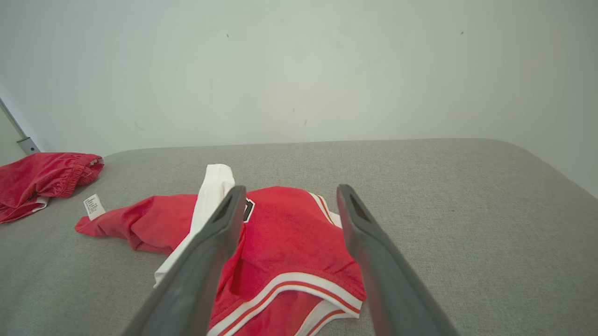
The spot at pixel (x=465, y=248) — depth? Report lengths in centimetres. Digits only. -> 24.2
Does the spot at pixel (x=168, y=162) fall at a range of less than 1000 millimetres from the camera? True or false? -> true
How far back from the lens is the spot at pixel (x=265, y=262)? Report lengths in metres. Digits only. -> 0.224
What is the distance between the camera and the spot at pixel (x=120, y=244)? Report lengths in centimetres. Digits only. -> 30.0
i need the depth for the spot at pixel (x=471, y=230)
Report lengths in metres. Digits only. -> 0.260
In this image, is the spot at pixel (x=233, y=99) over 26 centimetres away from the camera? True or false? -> true
